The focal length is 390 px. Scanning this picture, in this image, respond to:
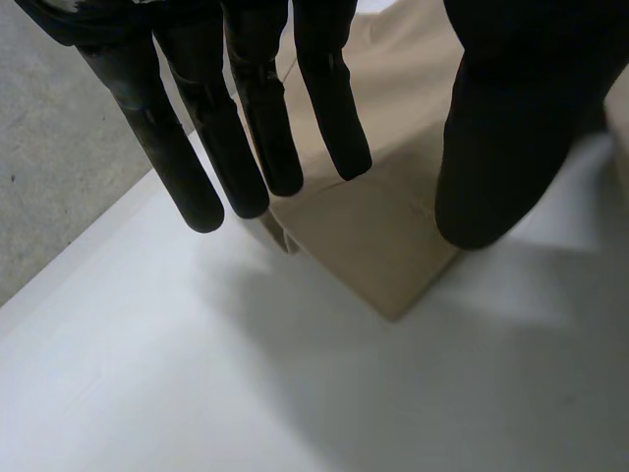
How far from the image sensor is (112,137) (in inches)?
20.69

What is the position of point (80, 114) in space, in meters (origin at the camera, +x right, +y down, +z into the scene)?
(-0.308, -0.163, 0.500)

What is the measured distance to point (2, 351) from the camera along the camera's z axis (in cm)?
32.7

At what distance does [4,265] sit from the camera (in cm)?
47.9

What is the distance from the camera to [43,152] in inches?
19.06

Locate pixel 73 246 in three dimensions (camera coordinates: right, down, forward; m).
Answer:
(-0.307, 0.009, 0.485)

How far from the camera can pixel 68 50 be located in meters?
0.483

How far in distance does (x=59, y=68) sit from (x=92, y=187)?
15.1 cm

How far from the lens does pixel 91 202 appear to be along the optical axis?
523 mm

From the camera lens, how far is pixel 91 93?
19.83 inches

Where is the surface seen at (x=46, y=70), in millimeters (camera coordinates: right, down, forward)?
(-332, -209, 472)

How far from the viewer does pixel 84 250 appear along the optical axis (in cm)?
43.2

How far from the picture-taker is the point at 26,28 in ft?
1.494
